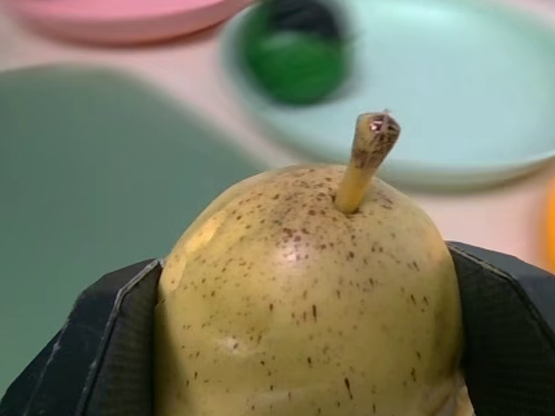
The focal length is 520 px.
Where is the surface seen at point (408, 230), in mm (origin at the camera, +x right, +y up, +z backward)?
(22, -4, -87)

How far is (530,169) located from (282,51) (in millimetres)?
120

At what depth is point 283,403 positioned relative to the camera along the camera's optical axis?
74mm

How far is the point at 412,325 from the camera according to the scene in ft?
0.262

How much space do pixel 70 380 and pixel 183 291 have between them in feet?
0.085

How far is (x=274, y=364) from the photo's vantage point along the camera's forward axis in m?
0.074

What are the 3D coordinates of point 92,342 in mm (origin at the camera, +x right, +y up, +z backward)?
(-25, -18, -66)

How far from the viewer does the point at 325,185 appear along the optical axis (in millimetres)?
90

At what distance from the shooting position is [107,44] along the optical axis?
0.311m

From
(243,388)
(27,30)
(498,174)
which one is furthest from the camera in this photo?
(27,30)

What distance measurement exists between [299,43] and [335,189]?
6.76 inches

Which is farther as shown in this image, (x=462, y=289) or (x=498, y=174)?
(x=498, y=174)

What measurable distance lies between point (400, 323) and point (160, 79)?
240mm

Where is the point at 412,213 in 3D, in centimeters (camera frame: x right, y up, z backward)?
(2.4, -0.1, -9.2)

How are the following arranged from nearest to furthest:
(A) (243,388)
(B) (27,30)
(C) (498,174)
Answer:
(A) (243,388)
(C) (498,174)
(B) (27,30)

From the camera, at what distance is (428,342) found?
0.081 meters

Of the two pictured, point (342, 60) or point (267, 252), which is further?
point (342, 60)

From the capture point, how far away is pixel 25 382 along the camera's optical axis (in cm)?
6.1

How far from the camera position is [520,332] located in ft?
0.237

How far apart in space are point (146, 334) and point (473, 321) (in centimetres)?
5.5

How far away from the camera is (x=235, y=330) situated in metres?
0.077

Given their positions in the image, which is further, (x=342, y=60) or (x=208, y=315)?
(x=342, y=60)

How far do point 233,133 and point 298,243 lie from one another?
0.584 ft
